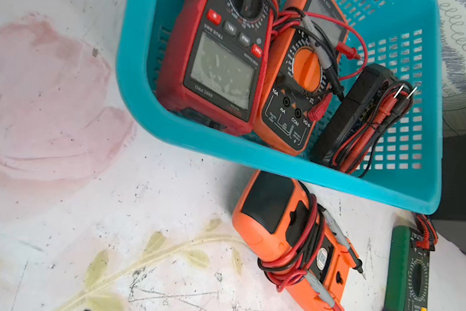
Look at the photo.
Side to side, the width of the orange multimeter at (287,228) is about 88 mm.
As the crow flies, the orange-and-black multimeter at (293,85) to the orange multimeter at (287,228) is 125 mm.
